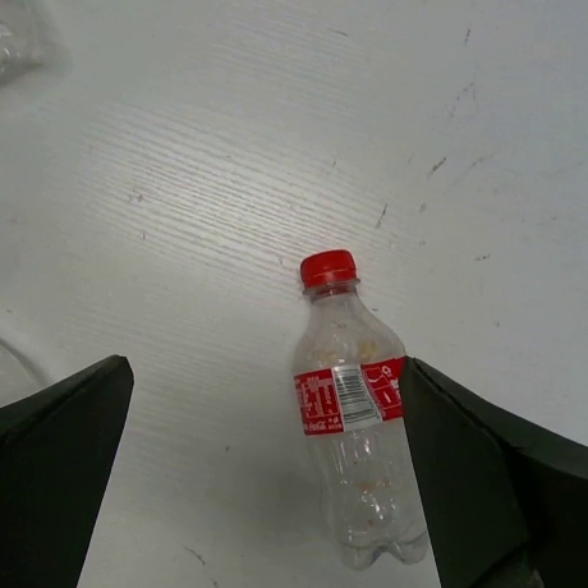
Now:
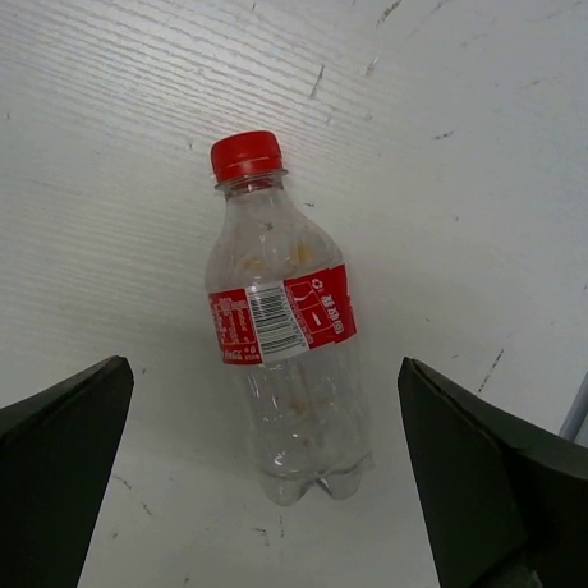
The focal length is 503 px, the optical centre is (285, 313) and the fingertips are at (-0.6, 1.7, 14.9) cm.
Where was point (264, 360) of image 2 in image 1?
[345, 428]
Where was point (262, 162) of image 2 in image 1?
[341, 273]
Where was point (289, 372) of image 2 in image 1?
[366, 441]
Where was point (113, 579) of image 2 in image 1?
out of view
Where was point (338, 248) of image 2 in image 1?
[401, 343]
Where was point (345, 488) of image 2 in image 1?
[413, 554]
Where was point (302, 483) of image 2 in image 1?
[374, 549]
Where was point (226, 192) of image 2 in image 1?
[312, 296]
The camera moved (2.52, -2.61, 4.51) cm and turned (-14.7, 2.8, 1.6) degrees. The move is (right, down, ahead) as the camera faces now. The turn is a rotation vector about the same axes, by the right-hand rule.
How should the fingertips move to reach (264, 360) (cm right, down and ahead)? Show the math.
In image 1: (345, 428)
Lens distortion: small
Without the rotation = (345, 428) rotated by (14.7, -2.8, -1.6) degrees = (320, 295)
Shift in y = 295 - 360 = -65 px
Pixels from centre = 295 - 313 = -18 px
Depth = (focal length * move down - pixels from centre * move ahead) / shift = (503 * (-2.61) - (-18) * 4.51) / (-65) = (-1312.83 - (-81.18)) / (-65) = -1231.65 / (-65) = 18.9 cm
Right of the camera = (x - centre x) * depth / focal length = (264 - 285) * 18.9 / 503 = -0.8 cm
Down from the camera = (y - centre y) * depth / focal length = (360 - 313) * 18.9 / 503 = 1.8 cm
Offset = (right, down, depth) - fingertips = (-0.8, 1.8, 18.9) - (-0.6, 1.7, 14.9) = (-0.2, 0.1, 4.0) cm
If I closed now, would that point be between the fingertips? no
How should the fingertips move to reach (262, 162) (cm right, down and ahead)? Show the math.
In image 1: (341, 273)
Lens distortion: small
Without the rotation = (341, 273) rotated by (14.7, -2.8, -1.6) degrees = (315, 137)
Shift in x = 315 - 262 = 53 px
Pixels from centre = 315 - 285 = 30 px
Depth = (focal length * move right - pixels from centre * move ahead) / shift = (503 * 2.52 - 30 * 4.51) / 53 = (1267.56 - 135.3) / 53 = 1132.26 / 53 = 21.4 cm
Right of the camera = (x - centre x) * depth / focal length = (262 - 285) * 21.4 / 503 = -1.0 cm
Down from the camera = (y - centre y) * depth / focal length = (162 - 313) * 21.4 / 503 = -6.4 cm
Offset = (right, down, depth) - fingertips = (-1.0, -6.4, 21.4) - (-0.6, 1.7, 14.9) = (-0.4, -8.1, 6.5) cm
If I closed now, would that point be between the fingertips? no
